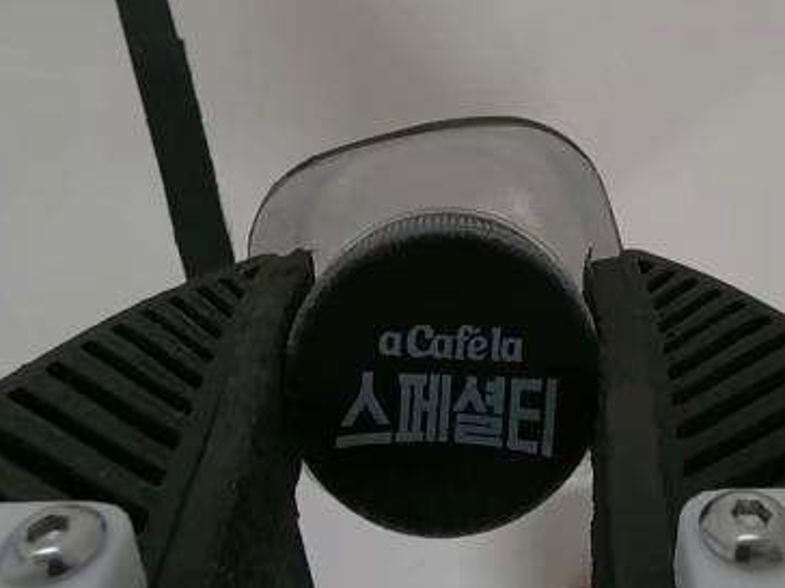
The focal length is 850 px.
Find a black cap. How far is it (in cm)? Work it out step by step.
Location: (441, 382)
Endpoints: (441, 212), (441, 535)
Size in pixels = 535 - 212 = 323 px
True size ≈ 3.9 cm
Depth = focal length · true size / size in pixels = 850 · 3.9 / 323 = 10.3 cm
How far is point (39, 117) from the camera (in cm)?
30.2
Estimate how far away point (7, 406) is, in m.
0.081
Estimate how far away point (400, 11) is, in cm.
30.7
